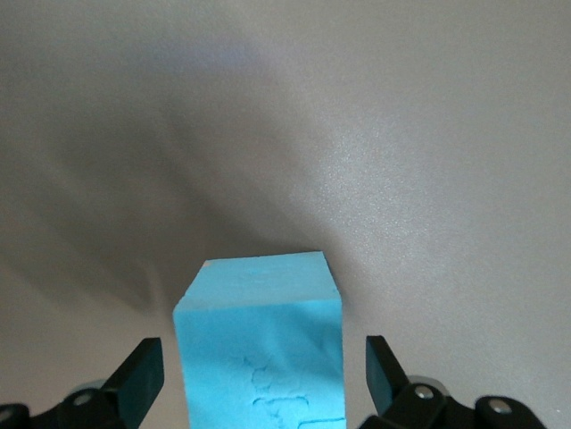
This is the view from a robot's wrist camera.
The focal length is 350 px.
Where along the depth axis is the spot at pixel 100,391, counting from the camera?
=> About 4.2in
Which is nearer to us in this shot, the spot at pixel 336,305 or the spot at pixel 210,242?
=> The spot at pixel 336,305
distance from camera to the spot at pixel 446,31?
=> About 6.3in
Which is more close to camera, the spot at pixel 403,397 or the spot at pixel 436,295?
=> The spot at pixel 403,397
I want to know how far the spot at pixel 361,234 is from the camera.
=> About 7.0in
